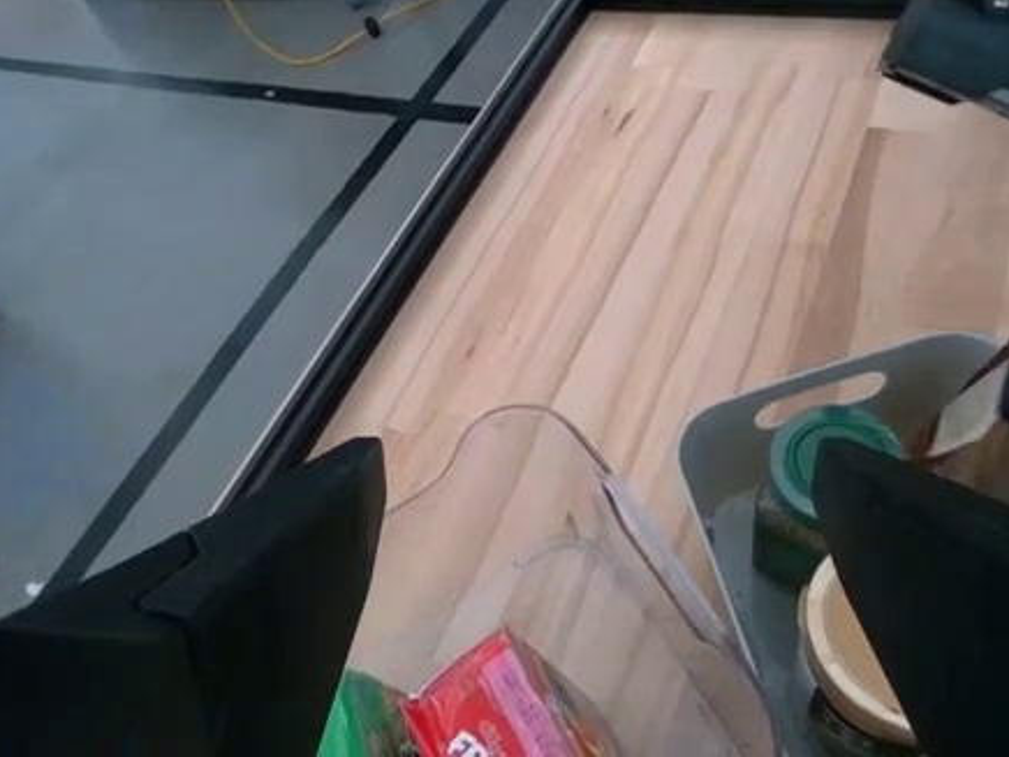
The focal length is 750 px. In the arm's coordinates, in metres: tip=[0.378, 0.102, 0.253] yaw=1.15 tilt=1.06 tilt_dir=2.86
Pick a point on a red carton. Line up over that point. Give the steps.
Red carton: at (494, 700)
Going straight down, the gripper lands: below the image
Gap right in the image ≈ -0.057 m
Gap up in the image ≈ 0.006 m
Image right, in the arm's axes = (cos(yaw), sin(yaw)) = (cos(1.15), sin(1.15)) = (0.408, 0.913)
Image up, in the arm's axes = (-sin(yaw), cos(yaw)) = (-0.913, 0.408)
Move = gap right * image right + gap up * image up = -0.057 * (0.408, 0.913) + 0.006 * (-0.913, 0.408) = (-0.029, -0.050) m
New position = tip + move = (0.378, 0.102) + (-0.029, -0.050) = (0.349, 0.052) m
Length of the move = sqrt((-0.029)^2 + (-0.050)^2) = 0.058 m
Already lined up (within 0.02 m)? 0.058 >= 0.02, so no
